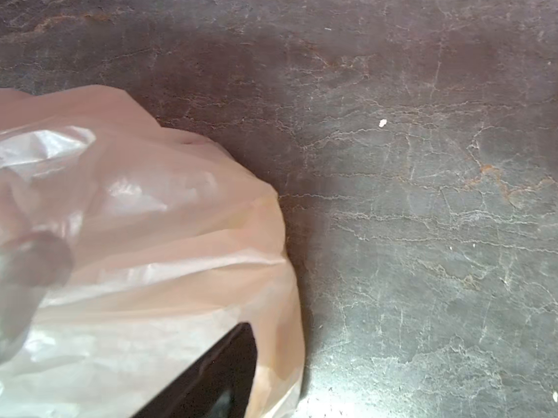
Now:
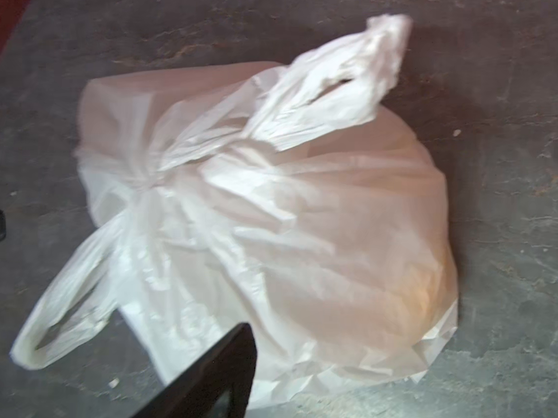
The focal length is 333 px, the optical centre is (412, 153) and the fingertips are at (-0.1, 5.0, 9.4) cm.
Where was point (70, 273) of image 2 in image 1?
out of view
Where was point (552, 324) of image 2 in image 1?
[481, 321]
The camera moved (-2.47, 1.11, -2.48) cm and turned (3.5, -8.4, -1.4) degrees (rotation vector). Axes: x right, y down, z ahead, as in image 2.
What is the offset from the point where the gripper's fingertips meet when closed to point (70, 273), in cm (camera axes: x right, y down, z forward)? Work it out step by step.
Match in image 1: out of view, so can't triangulate
Depth ~ 18.6 cm
Right of the camera ~ -19.1 cm
Down from the camera ~ 6.3 cm
From the fingertips = (right, down, depth) - fingertips = (-19.1, 6.3, 18.6) - (-0.1, 5.0, 9.4) = (-19.0, 1.3, 9.2) cm
Between the fingers? no
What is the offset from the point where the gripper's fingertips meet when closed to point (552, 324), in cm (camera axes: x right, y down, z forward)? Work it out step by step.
Match in image 1: (481, 321)
Lens distortion: small
Without the rotation = (481, 321) rotated by (-3.5, 8.4, 1.4) degrees = (533, 358)
Disparity in y = 358 - 324 = 34 px
Pixels from centre = 358 - 153 = 205 px
Depth = (focal length * move down - pixels from centre * move ahead) / disparity = (333 * 1.11 - 205 * (-2.48)) / 34 = (369.63 - (-508.4)) / 34 = 878.03 / 34 = 25.8 cm
Right of the camera ~ 10.9 cm
Down from the camera ~ 12.5 cm
From the fingertips = (right, down, depth) - fingertips = (10.9, 12.5, 25.8) - (-0.1, 5.0, 9.4) = (11.0, 7.5, 16.4) cm
Between the fingers? no
